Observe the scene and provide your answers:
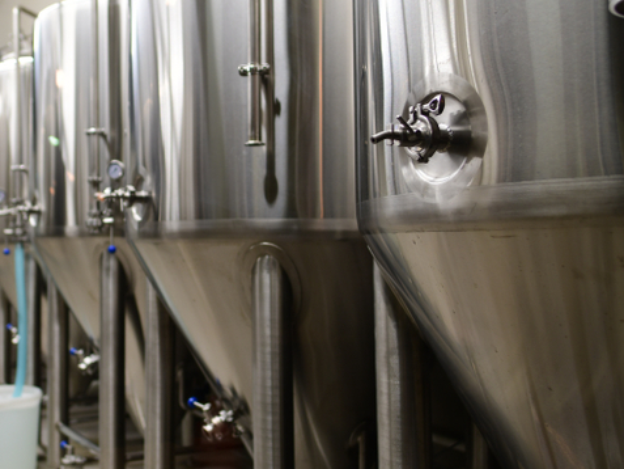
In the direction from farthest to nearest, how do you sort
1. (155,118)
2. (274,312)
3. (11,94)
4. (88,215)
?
1. (11,94)
2. (88,215)
3. (155,118)
4. (274,312)

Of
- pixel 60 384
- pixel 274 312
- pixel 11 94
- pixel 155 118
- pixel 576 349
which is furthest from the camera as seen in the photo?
pixel 11 94

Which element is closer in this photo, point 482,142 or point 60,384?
point 482,142

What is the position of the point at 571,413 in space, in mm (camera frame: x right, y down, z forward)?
(309, 217, 954)

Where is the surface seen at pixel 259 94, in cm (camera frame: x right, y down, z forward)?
(-10, -27, 140)

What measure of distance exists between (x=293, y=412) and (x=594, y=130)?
0.90 meters

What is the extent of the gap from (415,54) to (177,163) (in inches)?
30.1

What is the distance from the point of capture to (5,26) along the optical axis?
26.0 feet

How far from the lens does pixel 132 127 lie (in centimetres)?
186

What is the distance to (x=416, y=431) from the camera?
1.21 metres

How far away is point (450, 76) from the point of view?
96 centimetres

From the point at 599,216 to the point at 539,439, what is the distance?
341mm

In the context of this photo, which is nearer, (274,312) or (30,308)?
(274,312)

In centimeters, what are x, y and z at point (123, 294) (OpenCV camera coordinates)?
(-60, 19, 225)

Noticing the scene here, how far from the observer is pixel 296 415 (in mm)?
1618

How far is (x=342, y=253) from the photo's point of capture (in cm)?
146

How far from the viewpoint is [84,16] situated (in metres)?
2.51

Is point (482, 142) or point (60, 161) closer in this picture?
point (482, 142)

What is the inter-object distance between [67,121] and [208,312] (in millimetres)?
1235

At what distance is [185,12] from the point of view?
1618mm

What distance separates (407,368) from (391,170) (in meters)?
0.34

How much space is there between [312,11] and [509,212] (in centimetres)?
75

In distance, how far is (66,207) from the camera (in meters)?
2.53
